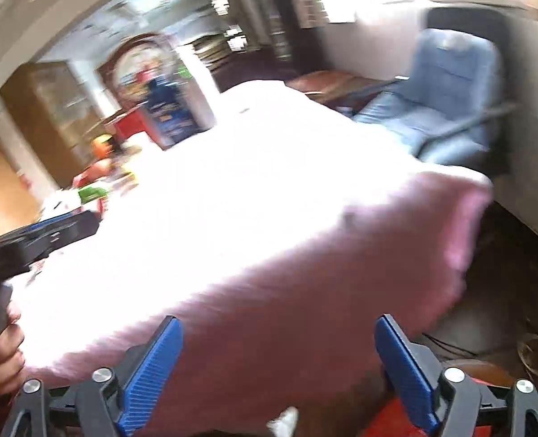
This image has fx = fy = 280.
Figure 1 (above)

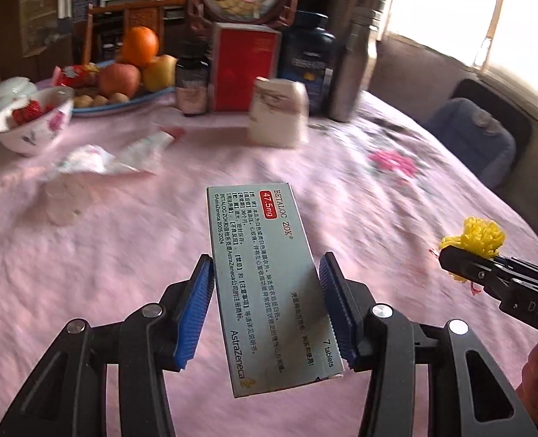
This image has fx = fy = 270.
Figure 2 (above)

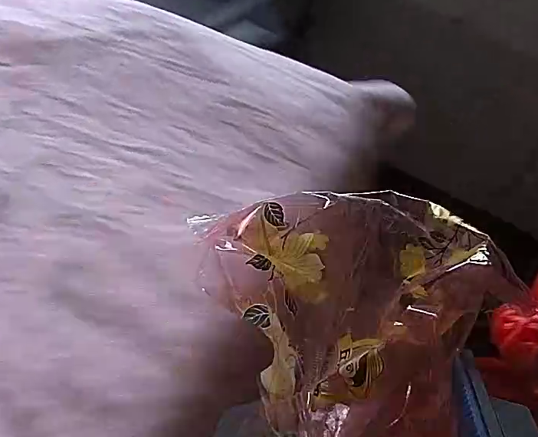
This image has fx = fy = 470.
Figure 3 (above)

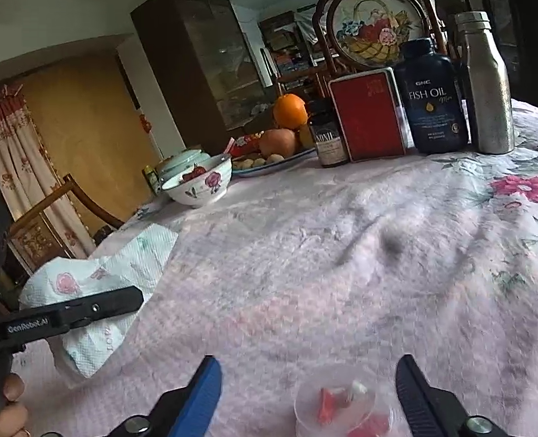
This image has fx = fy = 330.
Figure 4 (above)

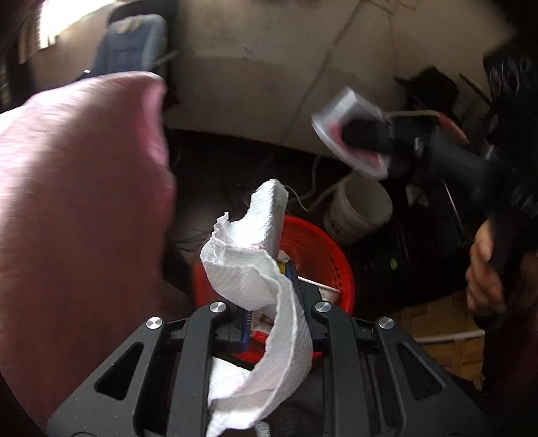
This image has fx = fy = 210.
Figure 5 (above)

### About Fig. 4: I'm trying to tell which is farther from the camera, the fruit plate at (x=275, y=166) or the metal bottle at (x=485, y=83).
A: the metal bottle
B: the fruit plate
B

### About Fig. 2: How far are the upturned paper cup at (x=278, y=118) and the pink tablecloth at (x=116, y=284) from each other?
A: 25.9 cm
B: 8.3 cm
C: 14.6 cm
A

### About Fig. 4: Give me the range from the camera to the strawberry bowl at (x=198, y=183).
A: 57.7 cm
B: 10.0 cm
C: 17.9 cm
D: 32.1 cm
A

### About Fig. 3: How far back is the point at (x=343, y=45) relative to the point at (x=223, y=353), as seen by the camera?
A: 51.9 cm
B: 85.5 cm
B

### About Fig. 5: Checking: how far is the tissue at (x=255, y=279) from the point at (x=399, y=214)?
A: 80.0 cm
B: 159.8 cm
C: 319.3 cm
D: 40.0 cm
A

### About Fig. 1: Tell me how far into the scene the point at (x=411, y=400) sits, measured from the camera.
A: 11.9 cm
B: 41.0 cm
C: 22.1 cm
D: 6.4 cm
D

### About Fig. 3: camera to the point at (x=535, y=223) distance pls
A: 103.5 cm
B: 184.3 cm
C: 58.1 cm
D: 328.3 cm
A

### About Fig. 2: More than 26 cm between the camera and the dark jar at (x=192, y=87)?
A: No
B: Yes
B

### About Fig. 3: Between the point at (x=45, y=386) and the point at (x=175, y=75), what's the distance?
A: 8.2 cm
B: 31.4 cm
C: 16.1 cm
C

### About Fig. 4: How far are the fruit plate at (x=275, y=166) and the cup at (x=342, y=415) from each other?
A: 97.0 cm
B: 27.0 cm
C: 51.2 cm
C

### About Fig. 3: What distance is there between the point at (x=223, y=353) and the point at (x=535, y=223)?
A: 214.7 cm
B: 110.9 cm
B

